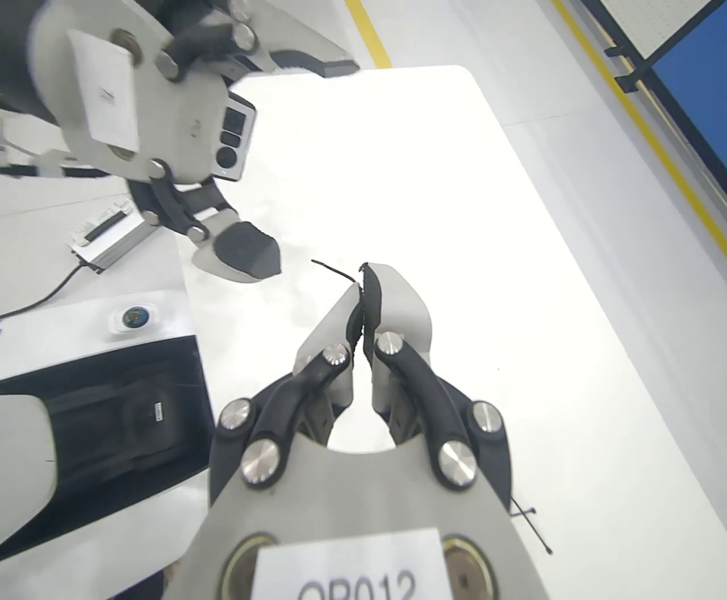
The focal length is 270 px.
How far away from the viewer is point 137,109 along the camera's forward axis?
4.40 inches

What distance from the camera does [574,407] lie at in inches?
14.40

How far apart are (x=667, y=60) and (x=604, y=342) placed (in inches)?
87.44

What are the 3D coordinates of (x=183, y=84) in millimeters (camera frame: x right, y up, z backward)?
(-82, 89, -112)

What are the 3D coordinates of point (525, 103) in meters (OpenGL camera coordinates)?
(0.894, 1.033, -1.456)

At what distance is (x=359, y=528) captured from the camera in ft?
0.157

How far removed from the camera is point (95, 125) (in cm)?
11.3

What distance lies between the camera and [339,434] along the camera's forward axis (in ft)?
0.983

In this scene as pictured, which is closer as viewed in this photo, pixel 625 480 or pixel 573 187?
pixel 625 480

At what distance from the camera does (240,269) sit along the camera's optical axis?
0.470ft

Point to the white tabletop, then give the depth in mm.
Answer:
(455,226), 412 mm

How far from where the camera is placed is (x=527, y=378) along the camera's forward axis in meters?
0.366

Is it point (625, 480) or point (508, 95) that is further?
point (508, 95)

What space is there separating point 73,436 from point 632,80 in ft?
9.920

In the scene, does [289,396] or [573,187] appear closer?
[289,396]

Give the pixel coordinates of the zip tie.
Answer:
(334, 270)

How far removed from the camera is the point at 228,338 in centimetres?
30.4

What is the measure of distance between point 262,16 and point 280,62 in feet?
0.051

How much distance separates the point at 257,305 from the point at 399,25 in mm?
1910
